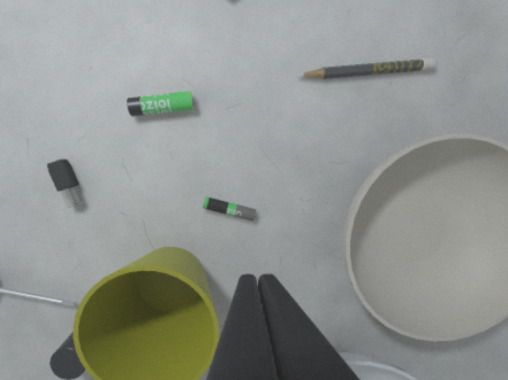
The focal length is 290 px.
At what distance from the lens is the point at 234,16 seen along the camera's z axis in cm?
23.7

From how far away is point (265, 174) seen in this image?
0.828 feet

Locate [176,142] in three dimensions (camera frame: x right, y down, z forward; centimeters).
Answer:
(-6.5, -3.8, 24.2)

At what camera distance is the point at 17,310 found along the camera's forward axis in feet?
0.795

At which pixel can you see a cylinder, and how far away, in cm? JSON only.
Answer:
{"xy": [67, 360], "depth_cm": 21.6}

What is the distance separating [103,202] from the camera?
0.241 m

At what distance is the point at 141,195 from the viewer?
0.243 metres

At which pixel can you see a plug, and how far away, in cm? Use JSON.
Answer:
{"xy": [65, 181], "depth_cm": 22.4}

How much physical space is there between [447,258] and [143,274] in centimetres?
27.0

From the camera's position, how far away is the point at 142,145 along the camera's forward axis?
239mm

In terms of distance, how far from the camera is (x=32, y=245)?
9.38 inches

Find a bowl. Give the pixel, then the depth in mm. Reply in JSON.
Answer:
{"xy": [448, 237], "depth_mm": 271}

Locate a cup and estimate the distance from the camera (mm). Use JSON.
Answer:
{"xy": [149, 326], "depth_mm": 230}

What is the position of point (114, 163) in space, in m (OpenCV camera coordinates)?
(-0.116, -0.021, 0.239)

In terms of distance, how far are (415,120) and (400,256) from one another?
120 mm

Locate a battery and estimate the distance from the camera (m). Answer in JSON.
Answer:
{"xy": [229, 208], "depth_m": 0.242}

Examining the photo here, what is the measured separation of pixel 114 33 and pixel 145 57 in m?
0.029

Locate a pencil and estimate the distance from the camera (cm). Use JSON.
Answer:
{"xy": [372, 69], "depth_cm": 24.4}

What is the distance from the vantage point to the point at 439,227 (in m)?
0.269
